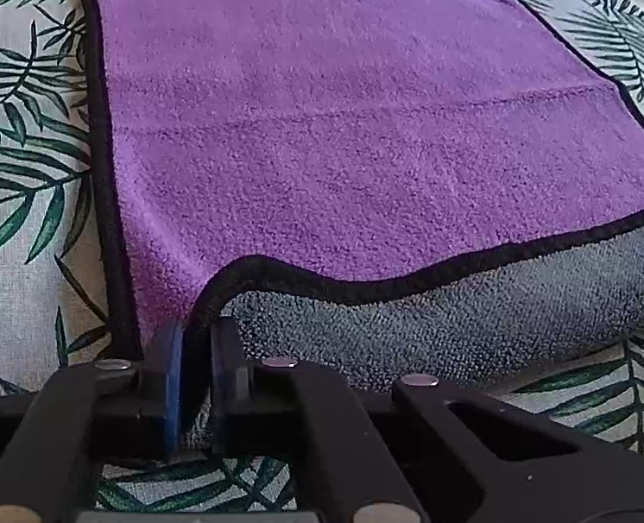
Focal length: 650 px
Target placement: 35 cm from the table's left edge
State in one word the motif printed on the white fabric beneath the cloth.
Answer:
leaves
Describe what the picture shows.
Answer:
A black gripper holds the edge of a purple and grey cloth with black trim, lying on a white fabric printed with green leaves.
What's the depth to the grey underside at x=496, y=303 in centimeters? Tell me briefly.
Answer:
Roughly 20.6cm.
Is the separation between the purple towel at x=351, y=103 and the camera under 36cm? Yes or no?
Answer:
Yes
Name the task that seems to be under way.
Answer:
folding a towel
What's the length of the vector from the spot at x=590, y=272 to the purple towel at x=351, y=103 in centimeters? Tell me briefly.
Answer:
Roughly 13.1cm.
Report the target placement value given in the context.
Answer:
The target placement is 35 cm from the table's left edge.
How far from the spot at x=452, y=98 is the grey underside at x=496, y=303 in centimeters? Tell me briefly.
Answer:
I'd say 13.2cm.
